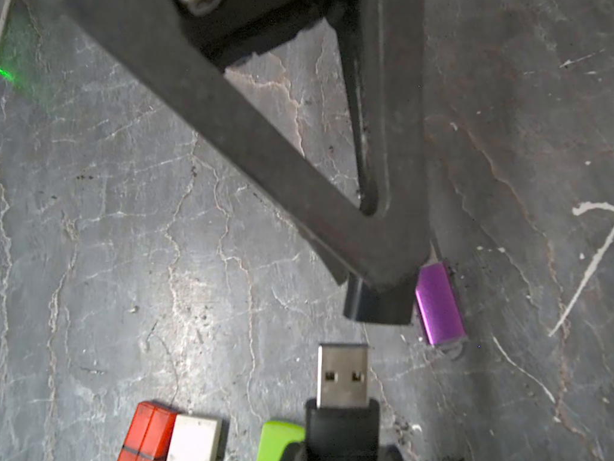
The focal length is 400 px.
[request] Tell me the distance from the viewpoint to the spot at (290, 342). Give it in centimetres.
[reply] approximately 18.0 cm
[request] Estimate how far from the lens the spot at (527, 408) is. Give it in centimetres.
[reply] approximately 15.8 cm
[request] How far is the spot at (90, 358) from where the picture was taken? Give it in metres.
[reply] approximately 0.192 m
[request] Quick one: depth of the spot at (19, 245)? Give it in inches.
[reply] approximately 8.4 in
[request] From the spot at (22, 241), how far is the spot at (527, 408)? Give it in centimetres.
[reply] approximately 24.6 cm
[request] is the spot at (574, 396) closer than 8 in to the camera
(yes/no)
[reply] yes
